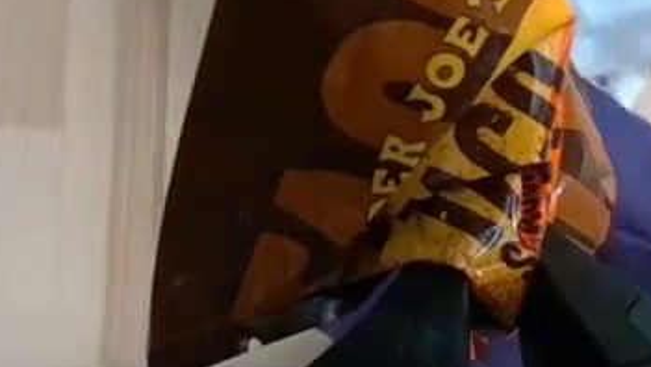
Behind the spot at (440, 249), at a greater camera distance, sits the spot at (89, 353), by 0.199 meters.
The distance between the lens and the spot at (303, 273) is 0.096 meters.
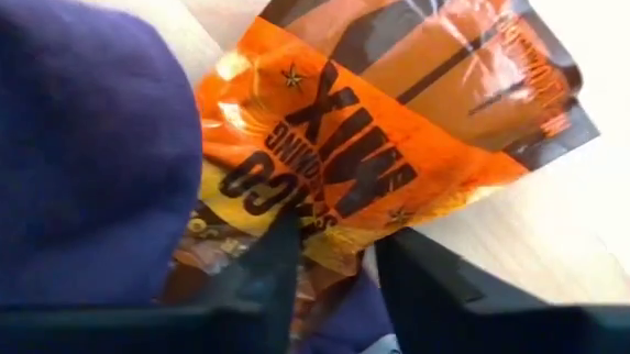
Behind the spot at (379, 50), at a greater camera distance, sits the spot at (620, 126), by 0.024 meters.
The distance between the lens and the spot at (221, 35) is 0.097 meters.
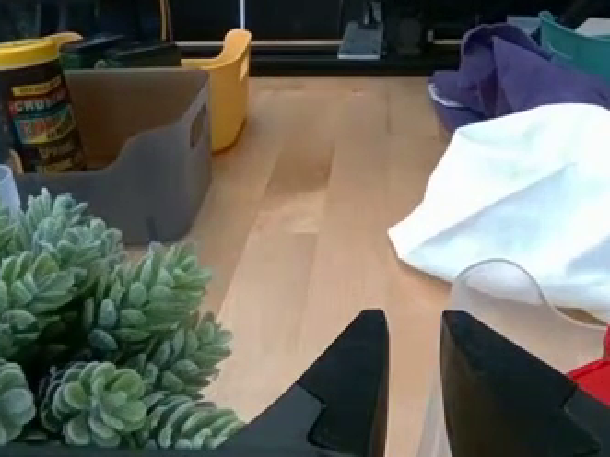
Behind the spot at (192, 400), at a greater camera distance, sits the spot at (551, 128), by 0.212 meters.
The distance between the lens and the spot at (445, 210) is 0.344 meters.
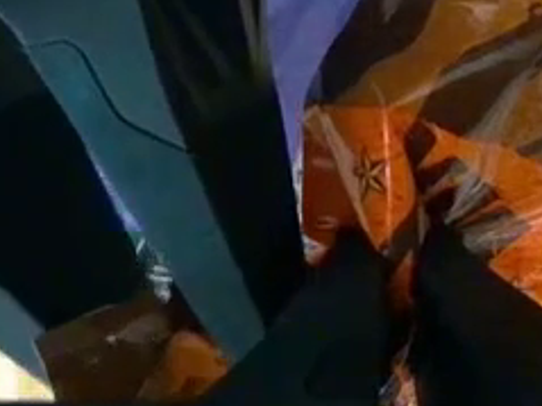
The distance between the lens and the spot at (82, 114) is 0.078 meters.
